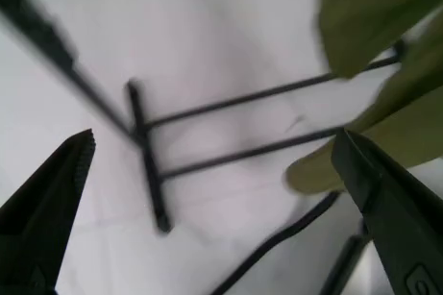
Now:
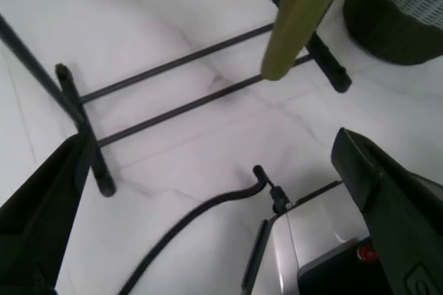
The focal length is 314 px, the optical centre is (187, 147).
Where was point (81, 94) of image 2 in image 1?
[150, 115]
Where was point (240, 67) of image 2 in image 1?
[328, 111]
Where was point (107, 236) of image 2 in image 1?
[158, 278]
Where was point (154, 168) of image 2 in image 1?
[216, 213]
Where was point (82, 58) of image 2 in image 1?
[155, 76]
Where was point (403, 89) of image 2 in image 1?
out of view
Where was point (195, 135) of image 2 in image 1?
[266, 182]
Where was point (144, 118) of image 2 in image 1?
[213, 155]
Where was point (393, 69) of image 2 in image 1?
out of view
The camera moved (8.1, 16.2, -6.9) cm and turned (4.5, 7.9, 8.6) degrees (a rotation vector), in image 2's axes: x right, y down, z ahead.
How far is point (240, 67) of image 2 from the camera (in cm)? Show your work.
In image 1: (328, 111)
Lens distortion: small
With the camera's turn undone = (328, 111) rotated by (-4.5, -7.9, -8.6) degrees = (273, 121)
Parallax in y = 121 - 67 = 54 px
Pixels from centre = 121 - 147 = -26 px
Depth = (focal length * move down - pixels from centre * move ahead) / parallax = (314 * 16.2 - (-26) * (-6.9)) / 54 = (5086.8 - 179.4) / 54 = 4907.4 / 54 = 90.9 cm
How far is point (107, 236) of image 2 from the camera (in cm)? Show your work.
In image 1: (158, 278)
Lens distortion: small
With the camera's turn undone = (158, 278) rotated by (-4.5, -7.9, -8.6) degrees = (135, 317)
Parallax in y = 317 - 236 = 81 px
Pixels from centre = 317 - 147 = 170 px
Depth = (focal length * move down - pixels from centre * move ahead) / parallax = (314 * 16.2 - 170 * (-6.9)) / 81 = (5086.8 - (-1173)) / 81 = 6259.8 / 81 = 77.3 cm
